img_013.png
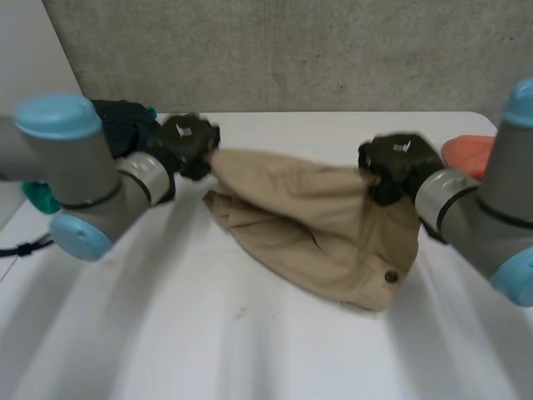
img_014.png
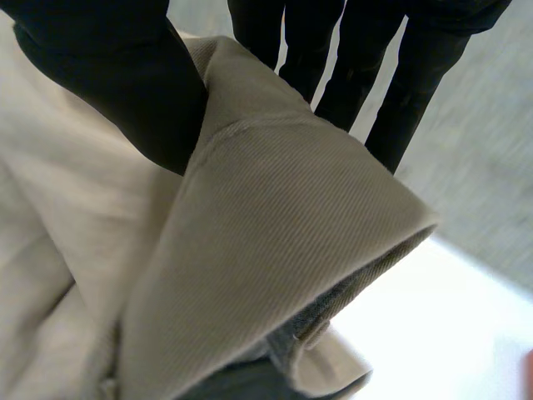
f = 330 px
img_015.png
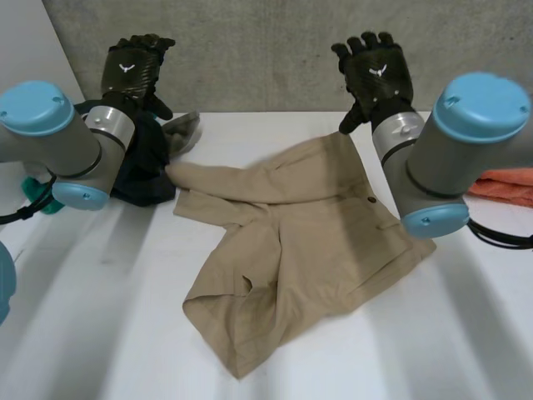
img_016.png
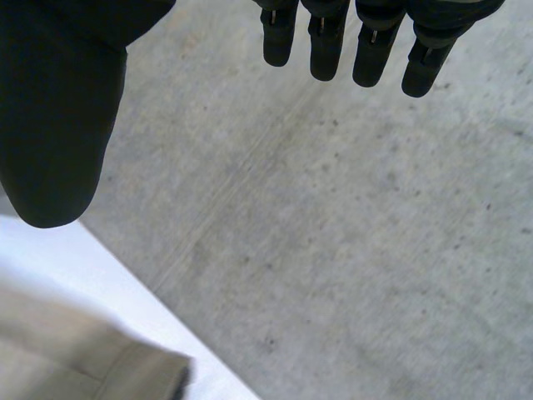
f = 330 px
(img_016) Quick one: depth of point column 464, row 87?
51.8 cm
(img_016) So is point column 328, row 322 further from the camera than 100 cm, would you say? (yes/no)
no
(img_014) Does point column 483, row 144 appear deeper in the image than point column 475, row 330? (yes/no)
yes
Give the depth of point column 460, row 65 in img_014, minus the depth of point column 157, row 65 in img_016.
-12.0 cm
